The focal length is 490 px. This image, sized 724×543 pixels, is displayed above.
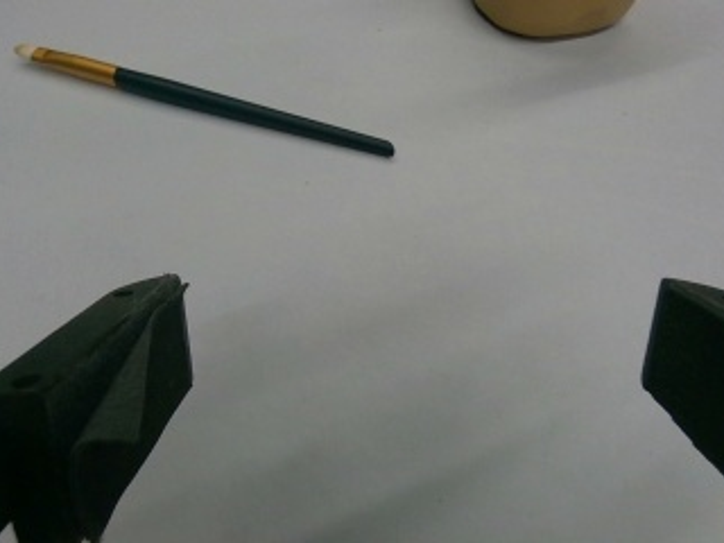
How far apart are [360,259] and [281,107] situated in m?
0.077

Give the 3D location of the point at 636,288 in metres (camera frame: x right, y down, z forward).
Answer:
(0.087, 0.005, 0.154)

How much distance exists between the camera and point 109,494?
2.60 inches

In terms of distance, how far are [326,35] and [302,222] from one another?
0.109 metres

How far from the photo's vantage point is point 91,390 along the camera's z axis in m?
0.064

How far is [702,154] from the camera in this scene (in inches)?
7.60

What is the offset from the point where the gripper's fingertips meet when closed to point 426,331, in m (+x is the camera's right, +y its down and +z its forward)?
(0.006, 0.010, 0.027)

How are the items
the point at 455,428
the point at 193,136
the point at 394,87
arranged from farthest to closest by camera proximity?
the point at 394,87 > the point at 193,136 > the point at 455,428

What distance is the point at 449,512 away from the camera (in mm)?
113

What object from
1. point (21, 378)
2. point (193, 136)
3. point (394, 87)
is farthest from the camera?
point (394, 87)

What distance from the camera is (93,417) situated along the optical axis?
6.3 cm

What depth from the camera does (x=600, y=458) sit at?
12.3cm

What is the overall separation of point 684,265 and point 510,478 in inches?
3.84

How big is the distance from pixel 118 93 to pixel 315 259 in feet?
0.352

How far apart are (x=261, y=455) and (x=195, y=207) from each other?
82mm

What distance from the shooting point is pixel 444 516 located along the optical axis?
0.113 meters

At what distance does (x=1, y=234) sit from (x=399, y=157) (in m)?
0.129

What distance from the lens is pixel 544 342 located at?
140 mm

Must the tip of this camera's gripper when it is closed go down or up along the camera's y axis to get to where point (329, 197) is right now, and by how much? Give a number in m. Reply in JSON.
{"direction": "up", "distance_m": 0.031}

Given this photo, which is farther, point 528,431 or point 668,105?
point 668,105

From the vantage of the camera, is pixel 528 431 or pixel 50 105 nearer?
pixel 528 431

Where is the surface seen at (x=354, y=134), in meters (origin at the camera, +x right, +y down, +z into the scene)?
(-0.003, -0.050, 0.179)

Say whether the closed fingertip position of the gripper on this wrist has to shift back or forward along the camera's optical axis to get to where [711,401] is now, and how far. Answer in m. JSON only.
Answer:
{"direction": "back", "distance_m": 0.034}

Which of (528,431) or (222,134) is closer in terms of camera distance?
(528,431)

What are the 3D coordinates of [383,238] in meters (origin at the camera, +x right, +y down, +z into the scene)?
(0.007, -0.010, 0.157)

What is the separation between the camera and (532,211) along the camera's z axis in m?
0.168

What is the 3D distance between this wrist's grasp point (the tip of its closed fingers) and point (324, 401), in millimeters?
37
